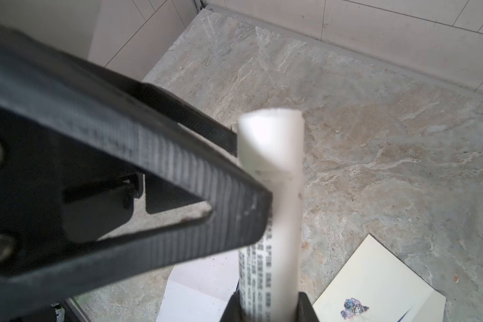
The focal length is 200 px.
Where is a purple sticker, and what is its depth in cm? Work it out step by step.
Location: (355, 308)
Opposite edges: (340, 311), (361, 303)
Span in pixels = sqrt((361 - 340)**2 + (311 - 303)**2) = 22 px
True span ~ 3.3 cm
Distance from the camera = focal length * true span / span in pixels = 200 * 3.3 / 22 = 30.0 cm
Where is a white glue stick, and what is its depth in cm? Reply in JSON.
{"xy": [270, 130], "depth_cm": 6.1}
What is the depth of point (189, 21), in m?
0.639
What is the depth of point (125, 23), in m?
0.515
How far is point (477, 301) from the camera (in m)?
0.287
